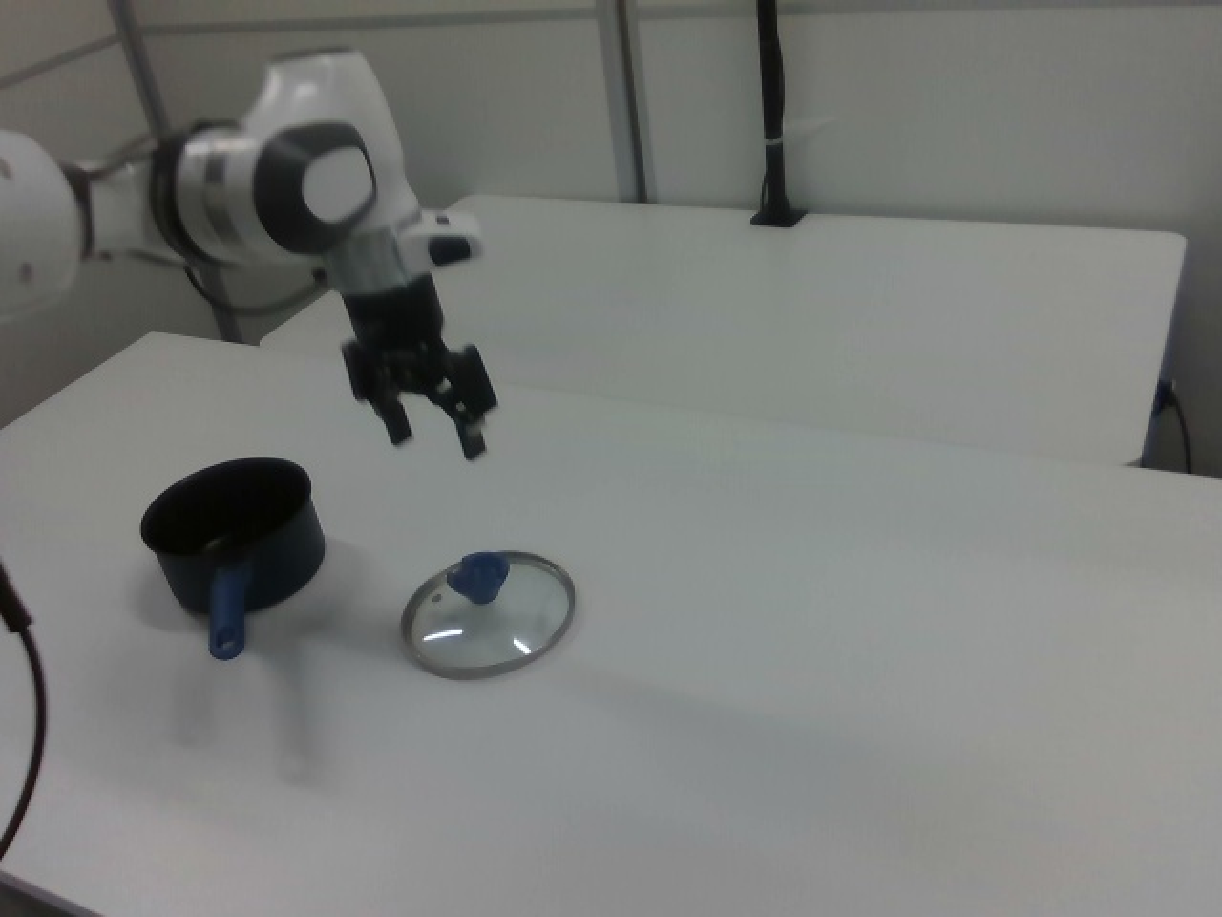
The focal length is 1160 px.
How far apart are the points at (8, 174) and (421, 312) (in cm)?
37.5
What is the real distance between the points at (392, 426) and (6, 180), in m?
0.472
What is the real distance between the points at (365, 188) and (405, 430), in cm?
27.3
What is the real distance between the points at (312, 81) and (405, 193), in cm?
11.3
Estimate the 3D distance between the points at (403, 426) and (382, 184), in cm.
24.7
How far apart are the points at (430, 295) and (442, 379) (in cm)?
7.4
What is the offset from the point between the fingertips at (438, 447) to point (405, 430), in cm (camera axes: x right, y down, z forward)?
-3.3, -1.6, 2.4
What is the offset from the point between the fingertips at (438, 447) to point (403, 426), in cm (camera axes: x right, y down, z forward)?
-3.4, -1.9, 2.2
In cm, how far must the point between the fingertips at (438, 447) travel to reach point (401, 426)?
4.5
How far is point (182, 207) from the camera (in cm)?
80.8
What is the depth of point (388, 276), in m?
0.904
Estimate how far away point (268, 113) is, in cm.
80.5
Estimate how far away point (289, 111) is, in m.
0.806
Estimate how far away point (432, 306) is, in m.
0.947
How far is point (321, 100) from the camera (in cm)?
82.4
